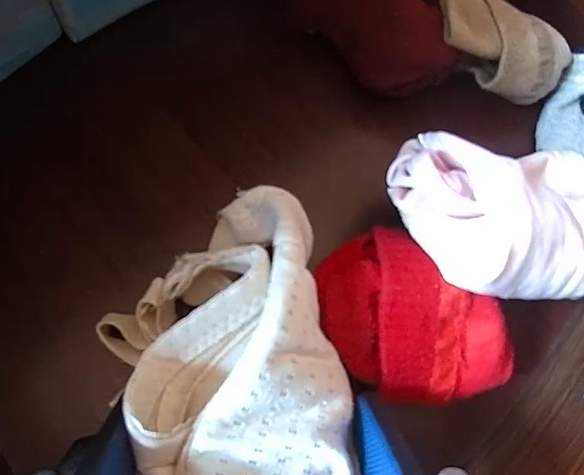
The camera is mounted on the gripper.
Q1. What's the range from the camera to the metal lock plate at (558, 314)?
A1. metal lock plate not found

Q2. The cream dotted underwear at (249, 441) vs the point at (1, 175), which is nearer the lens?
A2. the cream dotted underwear at (249, 441)

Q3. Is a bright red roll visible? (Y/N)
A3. Y

